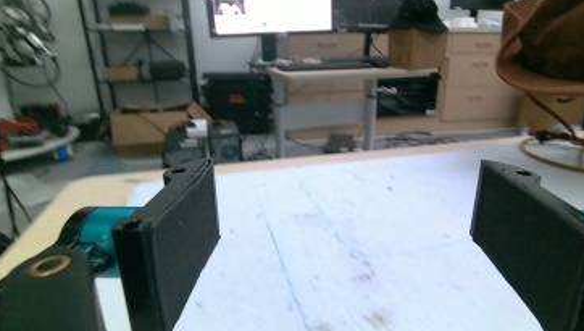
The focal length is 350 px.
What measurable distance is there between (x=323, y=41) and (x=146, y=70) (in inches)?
56.10

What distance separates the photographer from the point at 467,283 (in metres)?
0.241

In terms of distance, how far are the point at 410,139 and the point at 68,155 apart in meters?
2.528

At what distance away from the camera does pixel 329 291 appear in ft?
0.791

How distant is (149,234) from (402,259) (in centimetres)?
24.0

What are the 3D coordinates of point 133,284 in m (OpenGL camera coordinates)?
(-0.031, -0.023, -0.069)

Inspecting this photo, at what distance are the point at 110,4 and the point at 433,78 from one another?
8.779ft

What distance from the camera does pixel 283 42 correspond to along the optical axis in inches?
102.65

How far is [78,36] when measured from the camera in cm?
276.7

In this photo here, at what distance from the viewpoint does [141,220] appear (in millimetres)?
69

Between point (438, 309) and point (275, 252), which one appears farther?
point (275, 252)

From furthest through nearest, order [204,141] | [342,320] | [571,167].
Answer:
[204,141]
[571,167]
[342,320]

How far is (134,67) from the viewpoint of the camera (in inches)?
109.58

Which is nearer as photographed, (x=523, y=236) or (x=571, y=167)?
(x=523, y=236)

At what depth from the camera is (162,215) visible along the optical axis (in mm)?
72

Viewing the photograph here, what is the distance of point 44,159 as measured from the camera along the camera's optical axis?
2476 millimetres

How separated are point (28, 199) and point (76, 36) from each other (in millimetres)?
1496

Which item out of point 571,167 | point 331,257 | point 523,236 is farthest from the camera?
point 571,167

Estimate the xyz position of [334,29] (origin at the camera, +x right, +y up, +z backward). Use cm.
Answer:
(22.9, 72.1, -184.5)

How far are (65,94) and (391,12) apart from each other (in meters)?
2.542

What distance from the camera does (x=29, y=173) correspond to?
7.280 ft

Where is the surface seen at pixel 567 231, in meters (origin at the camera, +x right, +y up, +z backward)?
(0.055, -0.013, -0.066)

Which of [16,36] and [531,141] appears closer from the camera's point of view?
[531,141]
